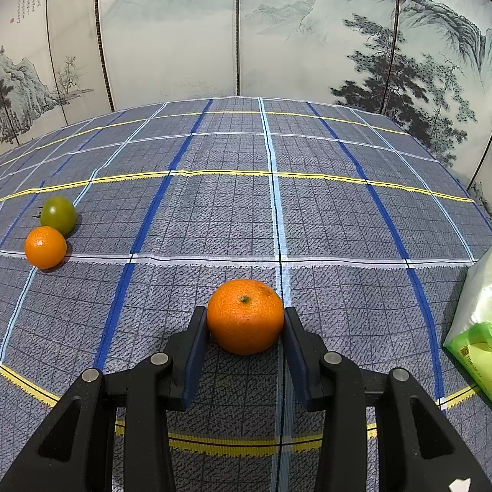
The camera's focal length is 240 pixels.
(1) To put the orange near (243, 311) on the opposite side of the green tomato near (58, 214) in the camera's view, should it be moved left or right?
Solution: left
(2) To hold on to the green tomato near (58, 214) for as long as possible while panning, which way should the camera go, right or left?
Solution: left
